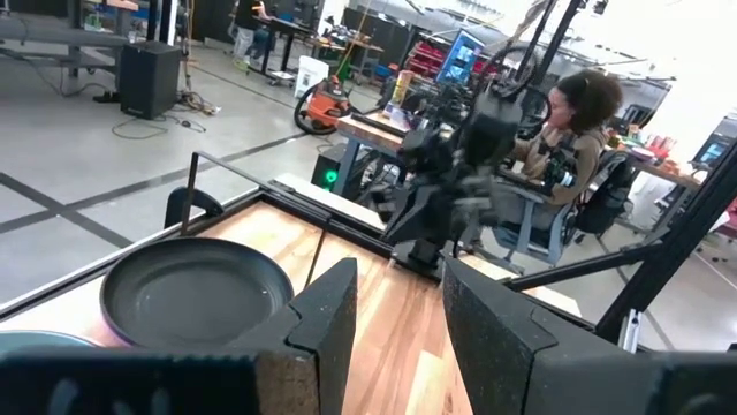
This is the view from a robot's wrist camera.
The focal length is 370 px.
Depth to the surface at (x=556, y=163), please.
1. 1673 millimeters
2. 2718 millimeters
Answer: 1.
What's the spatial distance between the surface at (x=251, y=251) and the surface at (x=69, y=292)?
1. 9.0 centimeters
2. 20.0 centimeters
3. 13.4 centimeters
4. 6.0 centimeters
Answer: 2.
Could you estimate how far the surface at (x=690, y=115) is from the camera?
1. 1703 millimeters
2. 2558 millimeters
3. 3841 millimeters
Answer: 3.
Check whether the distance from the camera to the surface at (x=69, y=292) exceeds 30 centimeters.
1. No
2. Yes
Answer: 2.
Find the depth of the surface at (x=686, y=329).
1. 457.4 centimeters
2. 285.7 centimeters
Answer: 2.
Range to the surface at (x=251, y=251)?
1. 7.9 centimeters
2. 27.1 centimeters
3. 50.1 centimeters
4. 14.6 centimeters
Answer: 3.
